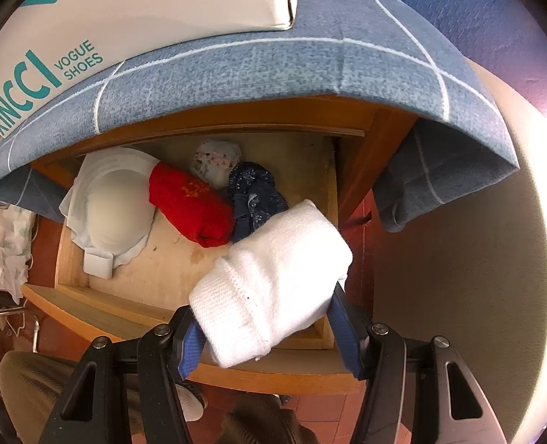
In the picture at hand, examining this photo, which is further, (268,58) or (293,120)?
(293,120)

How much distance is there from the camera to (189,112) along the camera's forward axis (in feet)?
0.42

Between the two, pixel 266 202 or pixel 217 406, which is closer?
pixel 266 202

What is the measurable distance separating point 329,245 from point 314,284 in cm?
2.1

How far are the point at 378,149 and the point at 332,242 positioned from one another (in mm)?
89

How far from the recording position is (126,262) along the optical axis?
260 millimetres

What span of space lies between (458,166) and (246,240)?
0.13 metres

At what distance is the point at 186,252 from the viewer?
0.858ft

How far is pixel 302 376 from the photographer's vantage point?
10.6cm

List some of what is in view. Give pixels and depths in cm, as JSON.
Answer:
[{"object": "white bra", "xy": [115, 207], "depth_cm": 23.4}, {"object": "open wooden drawer", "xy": [101, 304], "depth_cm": 17.8}, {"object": "pale floral roll", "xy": [217, 158], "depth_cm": 25.2}, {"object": "dark blue patterned roll", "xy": [256, 196], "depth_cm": 22.6}, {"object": "blue checked cloth", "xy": [308, 65], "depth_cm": 4.9}, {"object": "red roll", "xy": [191, 207], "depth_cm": 21.7}]

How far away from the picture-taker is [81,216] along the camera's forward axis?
0.734 ft

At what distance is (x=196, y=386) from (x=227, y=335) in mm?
499

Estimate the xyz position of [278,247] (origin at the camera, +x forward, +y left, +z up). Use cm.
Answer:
(10.2, -0.2, -1.2)

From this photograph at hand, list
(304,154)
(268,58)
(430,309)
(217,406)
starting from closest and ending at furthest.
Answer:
1. (268,58)
2. (430,309)
3. (304,154)
4. (217,406)

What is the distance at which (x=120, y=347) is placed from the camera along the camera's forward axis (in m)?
0.06

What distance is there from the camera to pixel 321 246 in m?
0.10

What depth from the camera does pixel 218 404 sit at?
0.40m

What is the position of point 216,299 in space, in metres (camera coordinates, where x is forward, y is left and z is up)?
(0.087, 0.024, -0.032)
